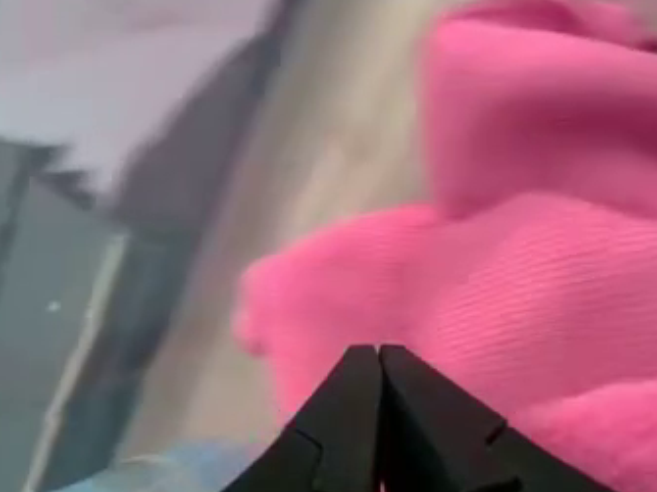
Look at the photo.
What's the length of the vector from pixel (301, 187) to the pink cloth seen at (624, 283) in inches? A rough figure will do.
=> 5 inches
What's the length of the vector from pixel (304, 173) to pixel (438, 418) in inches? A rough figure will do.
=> 6 inches
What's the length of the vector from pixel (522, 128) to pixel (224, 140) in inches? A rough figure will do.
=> 5 inches
